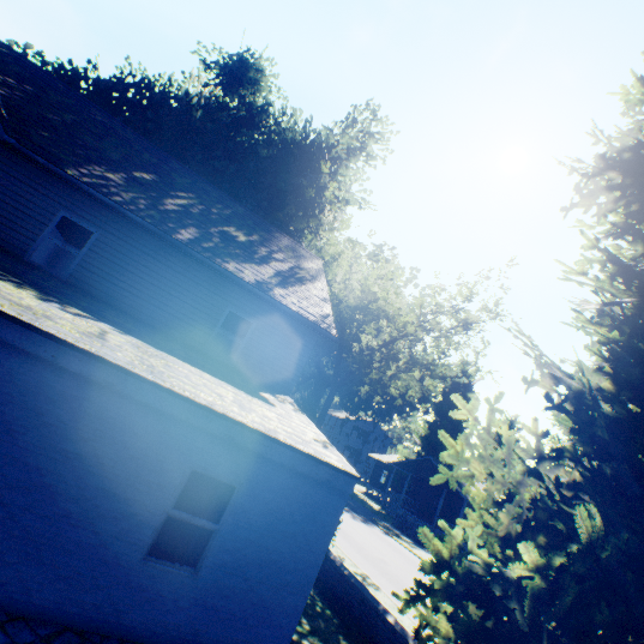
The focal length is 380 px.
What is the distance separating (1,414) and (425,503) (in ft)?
148

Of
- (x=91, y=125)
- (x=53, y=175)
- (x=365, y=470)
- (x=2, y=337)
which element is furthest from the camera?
(x=365, y=470)

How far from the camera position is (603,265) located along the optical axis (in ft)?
21.2

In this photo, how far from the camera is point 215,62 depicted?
29600 millimetres

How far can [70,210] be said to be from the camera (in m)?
10.0

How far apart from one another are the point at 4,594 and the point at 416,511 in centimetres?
4463

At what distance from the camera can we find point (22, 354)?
5.46 m

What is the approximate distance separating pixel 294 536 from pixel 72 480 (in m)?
3.78

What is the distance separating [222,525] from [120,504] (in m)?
1.65

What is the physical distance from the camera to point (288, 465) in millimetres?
7046

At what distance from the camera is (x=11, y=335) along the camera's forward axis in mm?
5366

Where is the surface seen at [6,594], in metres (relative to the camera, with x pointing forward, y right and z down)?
(5.28, -4.25, 3.65)

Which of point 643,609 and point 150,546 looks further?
point 150,546

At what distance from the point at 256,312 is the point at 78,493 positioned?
283 inches

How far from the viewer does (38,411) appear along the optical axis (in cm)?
551

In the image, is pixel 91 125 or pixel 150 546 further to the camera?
pixel 91 125

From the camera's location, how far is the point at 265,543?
685cm

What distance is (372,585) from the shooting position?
13.7 m

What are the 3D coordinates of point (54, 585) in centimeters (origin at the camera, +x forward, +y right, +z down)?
(551, -376, 369)

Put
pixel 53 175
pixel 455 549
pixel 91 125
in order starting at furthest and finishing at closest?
pixel 91 125
pixel 53 175
pixel 455 549

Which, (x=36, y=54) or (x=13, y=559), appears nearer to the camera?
(x=13, y=559)

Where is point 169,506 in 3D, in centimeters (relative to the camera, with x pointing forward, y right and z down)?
(620, -242, 292)

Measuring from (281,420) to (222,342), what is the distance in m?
13.9
